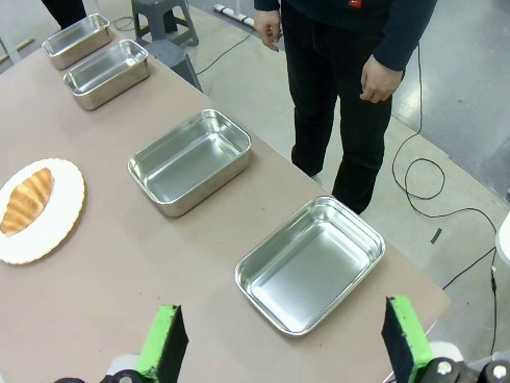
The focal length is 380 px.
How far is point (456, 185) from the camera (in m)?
1.63
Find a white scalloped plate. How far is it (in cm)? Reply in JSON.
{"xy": [31, 244], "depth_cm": 56.0}
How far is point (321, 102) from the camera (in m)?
1.18
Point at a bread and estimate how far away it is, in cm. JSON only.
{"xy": [29, 199], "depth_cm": 57.8}
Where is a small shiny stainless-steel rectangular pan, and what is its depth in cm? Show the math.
Position in the image: (192, 162)
Opposite edges: (147, 193), (239, 127)
Span in the image = sqrt((239 - 147)**2 + (193 - 127)**2) = 113 px
Physical span ~ 19.0 cm
Depth = focal length * physical span / span in the image = 380 * 19.0 / 113 = 63.9 cm
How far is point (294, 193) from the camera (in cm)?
59.9
